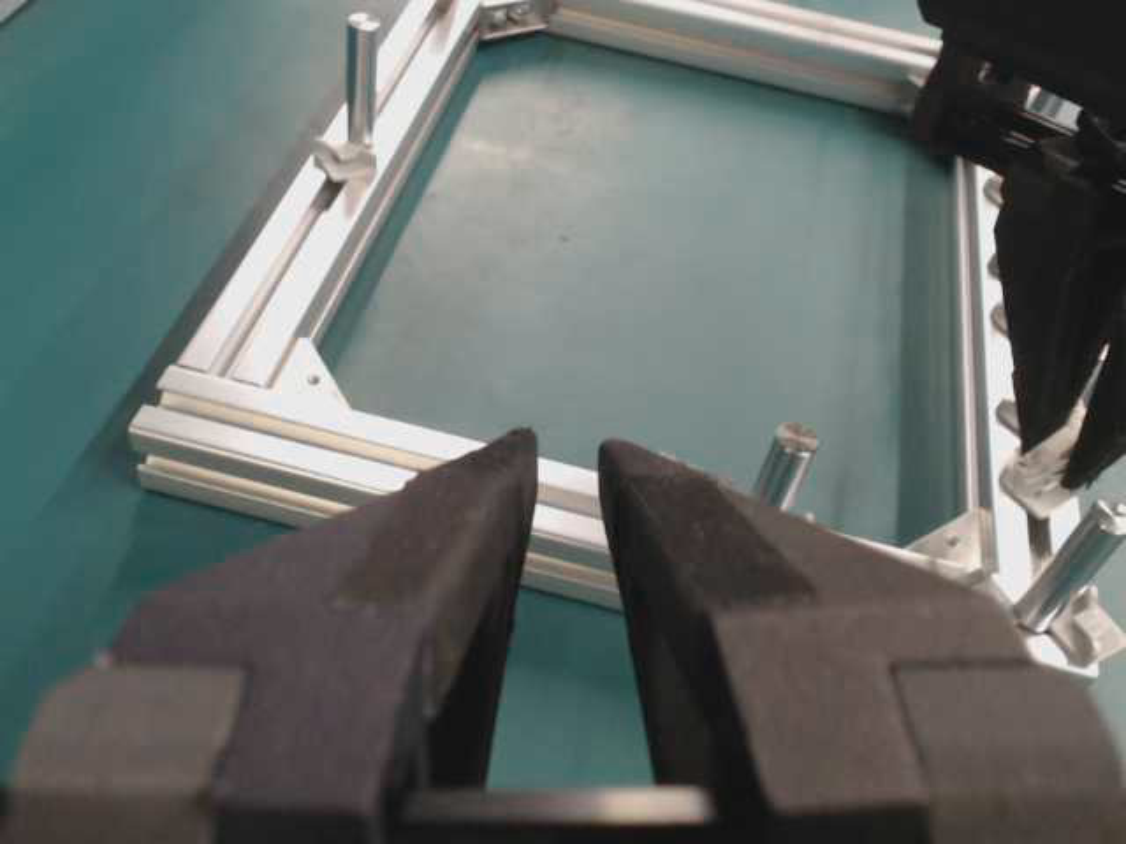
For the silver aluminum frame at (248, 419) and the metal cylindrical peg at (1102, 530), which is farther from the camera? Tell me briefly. That would be the silver aluminum frame.
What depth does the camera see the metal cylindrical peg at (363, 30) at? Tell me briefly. Looks like 0.41 m.
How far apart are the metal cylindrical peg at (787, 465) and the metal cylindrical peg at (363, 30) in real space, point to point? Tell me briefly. Estimated: 0.23 m.
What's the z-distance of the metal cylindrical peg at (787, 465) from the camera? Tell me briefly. About 0.31 m.
